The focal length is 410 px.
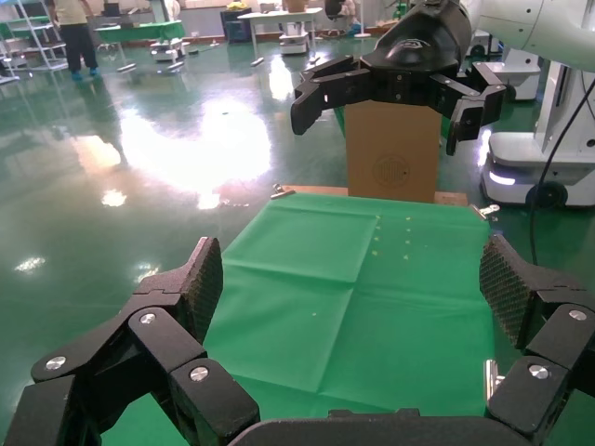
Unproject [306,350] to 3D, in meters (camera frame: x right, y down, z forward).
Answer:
(0.016, 0.224, 0.705)

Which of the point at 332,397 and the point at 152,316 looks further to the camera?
the point at 332,397

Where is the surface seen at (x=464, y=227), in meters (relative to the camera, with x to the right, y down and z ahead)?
(0.430, 0.011, 1.013)

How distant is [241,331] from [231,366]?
3.09 inches

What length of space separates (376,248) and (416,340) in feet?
0.931

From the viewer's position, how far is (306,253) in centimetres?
94.4

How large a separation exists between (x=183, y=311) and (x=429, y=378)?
622 mm

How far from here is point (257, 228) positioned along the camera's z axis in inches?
40.67

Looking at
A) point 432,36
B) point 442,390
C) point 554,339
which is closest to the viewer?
point 554,339

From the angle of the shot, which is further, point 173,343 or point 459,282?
point 459,282

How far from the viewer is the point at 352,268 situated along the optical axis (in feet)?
2.923

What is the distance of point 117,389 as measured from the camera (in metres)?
0.104

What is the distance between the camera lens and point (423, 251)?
3.063 feet

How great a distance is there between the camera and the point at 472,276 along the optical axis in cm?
84.7

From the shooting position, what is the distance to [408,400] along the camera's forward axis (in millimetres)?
614

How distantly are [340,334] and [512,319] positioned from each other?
63.4 cm

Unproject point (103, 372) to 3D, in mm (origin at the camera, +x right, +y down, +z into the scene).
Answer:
(-47, 36, 100)

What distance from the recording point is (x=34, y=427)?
79 millimetres

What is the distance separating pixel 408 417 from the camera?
2.80 inches

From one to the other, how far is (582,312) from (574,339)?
1.4 centimetres

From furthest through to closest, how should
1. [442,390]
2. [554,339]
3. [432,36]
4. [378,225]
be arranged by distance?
[378,225], [442,390], [432,36], [554,339]

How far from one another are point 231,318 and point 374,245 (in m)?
0.382

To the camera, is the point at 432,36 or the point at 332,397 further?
the point at 332,397
